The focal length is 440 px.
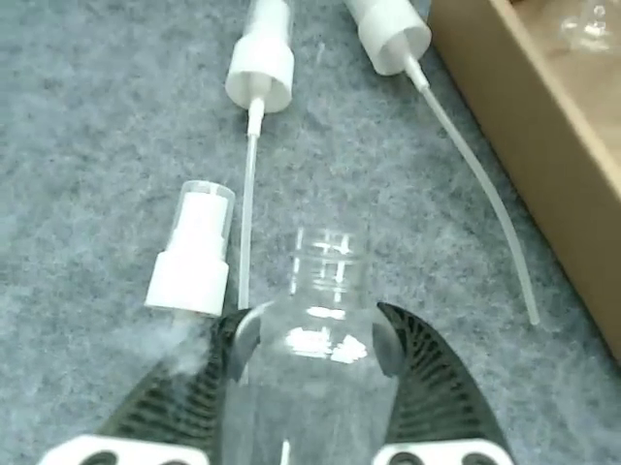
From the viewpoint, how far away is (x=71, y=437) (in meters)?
0.134

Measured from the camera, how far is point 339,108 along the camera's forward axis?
0.168 metres

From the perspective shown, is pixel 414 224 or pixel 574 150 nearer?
pixel 574 150

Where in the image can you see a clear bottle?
(329, 266)

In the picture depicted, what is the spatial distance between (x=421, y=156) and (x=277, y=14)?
74 mm

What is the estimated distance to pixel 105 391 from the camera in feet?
0.453

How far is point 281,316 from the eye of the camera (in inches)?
4.61

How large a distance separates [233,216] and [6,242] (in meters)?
0.077

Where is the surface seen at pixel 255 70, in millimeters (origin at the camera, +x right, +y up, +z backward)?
(-22, 55, -147)

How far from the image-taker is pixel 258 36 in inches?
6.03

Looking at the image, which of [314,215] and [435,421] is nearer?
[435,421]

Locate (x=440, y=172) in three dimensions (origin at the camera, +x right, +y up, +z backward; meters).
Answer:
(0.044, 0.022, -0.162)

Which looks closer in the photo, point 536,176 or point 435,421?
point 435,421

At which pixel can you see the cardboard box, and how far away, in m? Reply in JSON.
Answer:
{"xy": [543, 127], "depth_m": 0.132}

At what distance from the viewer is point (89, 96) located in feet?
0.543

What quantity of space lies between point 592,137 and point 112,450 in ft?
0.438

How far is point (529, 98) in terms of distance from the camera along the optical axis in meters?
0.134

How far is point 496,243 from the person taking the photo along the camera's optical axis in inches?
6.09

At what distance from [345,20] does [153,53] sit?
78 mm
